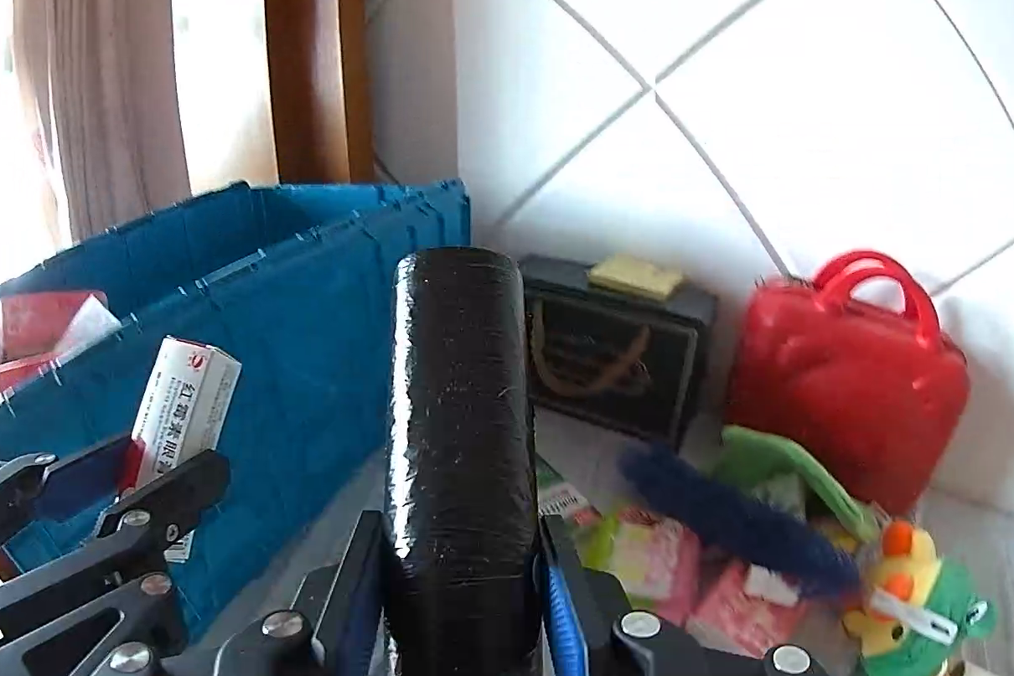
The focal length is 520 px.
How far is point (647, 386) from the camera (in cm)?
57.9
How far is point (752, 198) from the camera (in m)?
0.53
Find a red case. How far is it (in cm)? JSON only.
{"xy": [864, 383], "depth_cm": 39.3}
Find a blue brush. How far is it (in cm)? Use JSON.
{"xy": [715, 511], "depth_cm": 40.2}
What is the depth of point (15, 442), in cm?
19.1
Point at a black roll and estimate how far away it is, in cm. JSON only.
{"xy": [463, 606], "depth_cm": 9.6}
